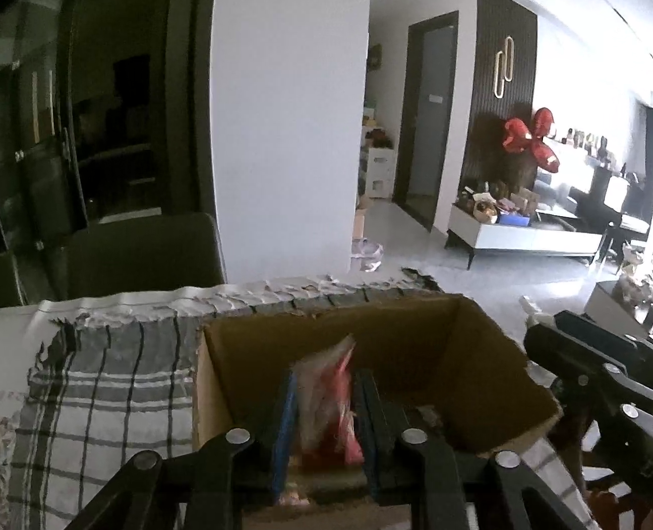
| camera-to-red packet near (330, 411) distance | 108 mm. |
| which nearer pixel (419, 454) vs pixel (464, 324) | Pixel (419, 454). |
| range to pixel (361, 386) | 104 mm. |
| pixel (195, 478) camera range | 55 mm. |
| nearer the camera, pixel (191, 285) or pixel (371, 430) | Pixel (371, 430). |
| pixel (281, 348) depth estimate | 239 mm. |
